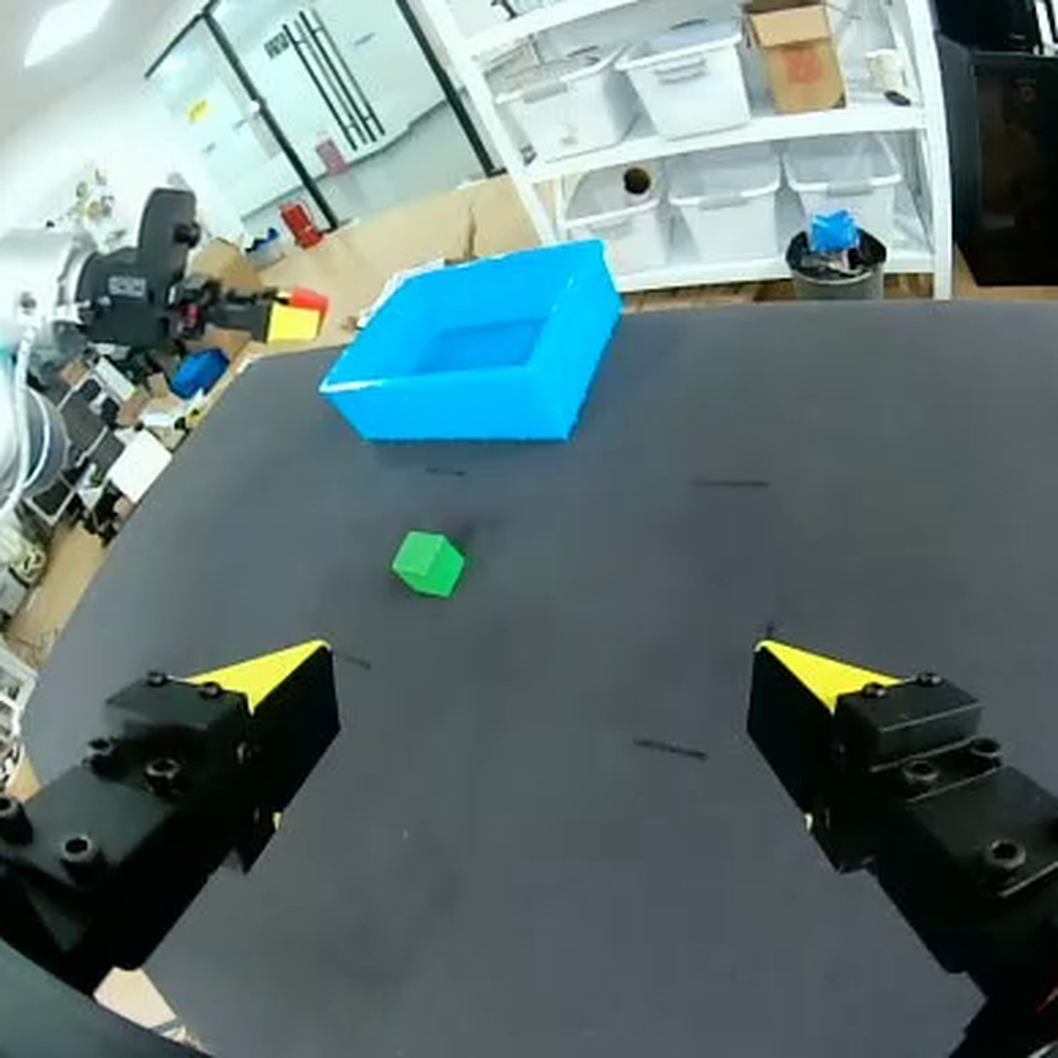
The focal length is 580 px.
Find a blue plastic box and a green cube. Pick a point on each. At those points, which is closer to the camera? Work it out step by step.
Blue plastic box: at (481, 353), depth ≈ 53.7 cm
Green cube: at (426, 563), depth ≈ 34.9 cm
Compare the depths: 34.9 < 53.7
Answer: green cube
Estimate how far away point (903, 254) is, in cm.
127.5
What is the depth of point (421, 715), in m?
0.306
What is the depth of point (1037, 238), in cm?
111.1
